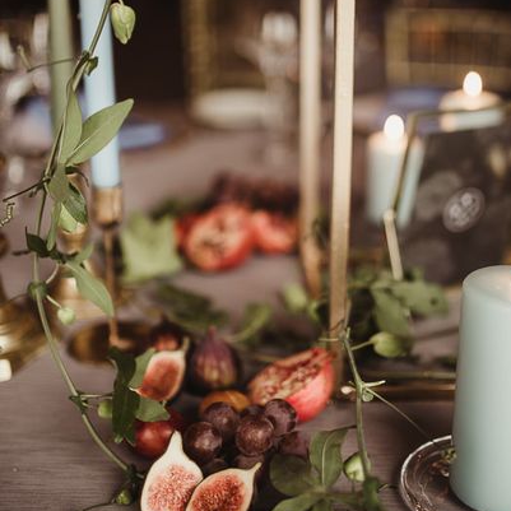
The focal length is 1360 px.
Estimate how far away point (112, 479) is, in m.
0.792
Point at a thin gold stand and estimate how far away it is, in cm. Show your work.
Location: (115, 328)
Opposite edges: (106, 362), (110, 187)
Span in pixels = √((110 - 106)² + (362 - 187)²) = 175 px
Actual span ≈ 12.0 cm
Depth = focal length · actual span / span in pixels = 1360 · 12.0 / 175 = 93.3 cm
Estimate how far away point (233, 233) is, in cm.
107.4
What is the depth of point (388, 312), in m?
0.907
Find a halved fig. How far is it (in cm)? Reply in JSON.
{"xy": [170, 486], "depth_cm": 75.1}
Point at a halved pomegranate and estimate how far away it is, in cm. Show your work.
Location: (297, 382)
Opposite edges: (247, 391), (334, 375)
Span in pixels = √((334 - 247)² + (391 - 375)²) = 88 px
Actual span ≈ 5.5 cm
Depth = focal length · actual span / span in pixels = 1360 · 5.5 / 88 = 85.0 cm
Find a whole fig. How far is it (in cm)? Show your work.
Location: (213, 363)
Opposite edges: (205, 391), (214, 328)
Span in pixels = √((214 - 205)² + (391 - 328)²) = 64 px
Actual span ≈ 4.1 cm
Depth = focal length · actual span / span in pixels = 1360 · 4.1 / 64 = 87.1 cm
